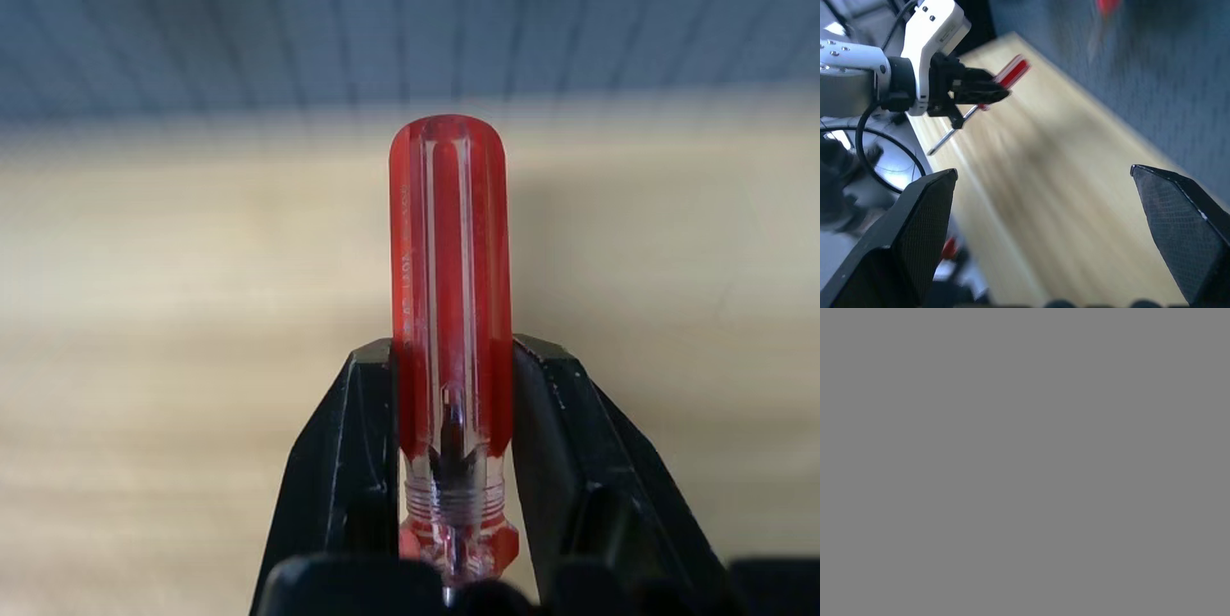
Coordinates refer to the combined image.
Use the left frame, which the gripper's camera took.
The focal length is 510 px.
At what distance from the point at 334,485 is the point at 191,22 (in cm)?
21.8

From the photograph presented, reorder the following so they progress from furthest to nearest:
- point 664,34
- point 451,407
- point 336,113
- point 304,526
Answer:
point 336,113 > point 664,34 > point 451,407 > point 304,526

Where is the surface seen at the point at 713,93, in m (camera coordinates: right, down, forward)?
(0.137, -0.099, 0.227)

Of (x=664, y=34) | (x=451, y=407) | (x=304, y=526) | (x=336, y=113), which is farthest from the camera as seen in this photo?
(x=336, y=113)

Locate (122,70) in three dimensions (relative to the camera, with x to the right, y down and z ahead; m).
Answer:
(-0.133, -0.111, 0.231)

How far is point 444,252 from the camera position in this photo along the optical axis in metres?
0.093

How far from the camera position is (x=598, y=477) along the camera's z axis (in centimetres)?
6.4

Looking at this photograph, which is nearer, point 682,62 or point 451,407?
point 451,407

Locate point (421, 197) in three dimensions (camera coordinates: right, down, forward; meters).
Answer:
(0.002, -0.021, 0.094)

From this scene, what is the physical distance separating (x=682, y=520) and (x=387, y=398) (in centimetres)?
4.2

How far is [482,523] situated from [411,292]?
0.044m

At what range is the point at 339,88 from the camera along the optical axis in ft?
0.774

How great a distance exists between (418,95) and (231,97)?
0.091m

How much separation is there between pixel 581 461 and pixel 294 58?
218mm

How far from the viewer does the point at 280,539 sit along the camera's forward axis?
0.061 meters

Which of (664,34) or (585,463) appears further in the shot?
(664,34)

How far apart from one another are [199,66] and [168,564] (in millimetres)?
207

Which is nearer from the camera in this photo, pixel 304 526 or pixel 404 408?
pixel 304 526

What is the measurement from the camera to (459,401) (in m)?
0.090

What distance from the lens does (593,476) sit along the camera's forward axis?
0.064 metres

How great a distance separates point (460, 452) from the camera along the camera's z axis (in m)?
0.091

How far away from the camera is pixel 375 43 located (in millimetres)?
213

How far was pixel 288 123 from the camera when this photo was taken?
245 mm
